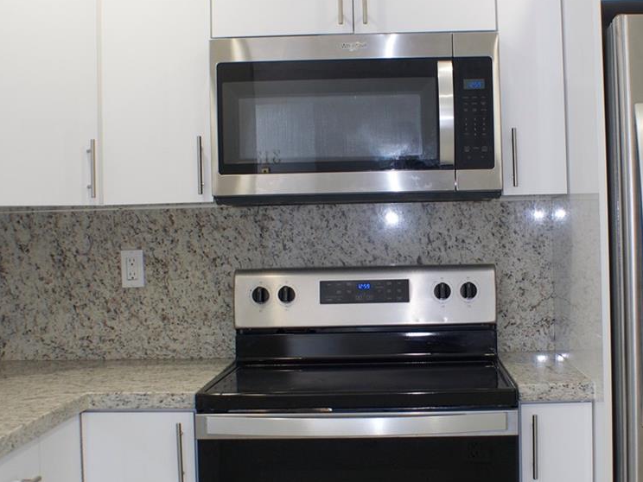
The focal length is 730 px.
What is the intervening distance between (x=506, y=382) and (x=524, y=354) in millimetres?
430

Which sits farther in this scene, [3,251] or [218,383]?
[3,251]

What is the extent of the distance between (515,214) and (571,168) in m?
0.38

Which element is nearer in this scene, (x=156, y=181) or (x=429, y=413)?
(x=429, y=413)

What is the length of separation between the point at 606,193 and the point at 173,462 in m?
1.22

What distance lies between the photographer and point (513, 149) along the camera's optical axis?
188 cm

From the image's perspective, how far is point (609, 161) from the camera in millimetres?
1634

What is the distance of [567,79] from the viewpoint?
1.86m

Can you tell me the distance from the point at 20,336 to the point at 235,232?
2.52ft

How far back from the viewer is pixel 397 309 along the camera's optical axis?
2065mm

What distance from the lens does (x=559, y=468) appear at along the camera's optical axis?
172 cm

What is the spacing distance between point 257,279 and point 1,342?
906 millimetres

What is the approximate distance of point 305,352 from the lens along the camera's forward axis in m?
2.11

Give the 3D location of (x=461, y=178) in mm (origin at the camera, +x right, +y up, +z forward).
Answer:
(361, 162, 1835)

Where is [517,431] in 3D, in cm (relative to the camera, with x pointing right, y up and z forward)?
(46, -45, 169)

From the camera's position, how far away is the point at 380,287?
2071 millimetres

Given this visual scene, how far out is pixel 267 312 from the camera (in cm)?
211

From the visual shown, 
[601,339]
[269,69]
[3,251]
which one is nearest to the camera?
[601,339]

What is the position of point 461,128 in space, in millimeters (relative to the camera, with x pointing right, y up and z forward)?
(364, 291, 1837)

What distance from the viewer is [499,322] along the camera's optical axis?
7.27 ft

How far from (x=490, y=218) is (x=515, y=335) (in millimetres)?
373

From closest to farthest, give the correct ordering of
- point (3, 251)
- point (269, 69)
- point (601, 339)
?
point (601, 339) → point (269, 69) → point (3, 251)
